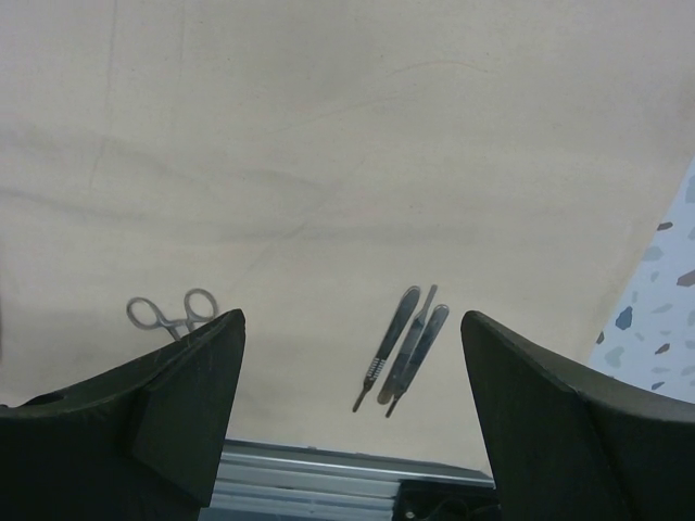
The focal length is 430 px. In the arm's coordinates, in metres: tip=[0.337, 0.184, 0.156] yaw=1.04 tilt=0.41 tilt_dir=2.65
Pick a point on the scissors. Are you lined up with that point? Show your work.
Scissors: pixel (191, 319)
Going straight down, the gripper lands at: (358, 196)
Gap right in the picture ≈ -0.127 m
Gap up in the picture ≈ -0.099 m
Picture right, in the arm's axes = (cos(yaw), sin(yaw)) = (cos(1.04), sin(1.04)) = (0.506, 0.862)
Picture up, in the arm's axes = (-sin(yaw), cos(yaw)) = (-0.862, 0.506)
Move = gap right × picture right + gap up × picture up = -0.127 × (0.506, 0.862) + (-0.099) × (-0.862, 0.506) = (0.021, -0.160) m
New position = tip + move = (0.337, 0.184) + (0.021, -0.160) = (0.358, 0.024) m
Length of the move = √(0.021² + (-0.160)²) = 0.161 m
Lined up (within 0.02 m)? 0.161 ≥ 0.02, so no
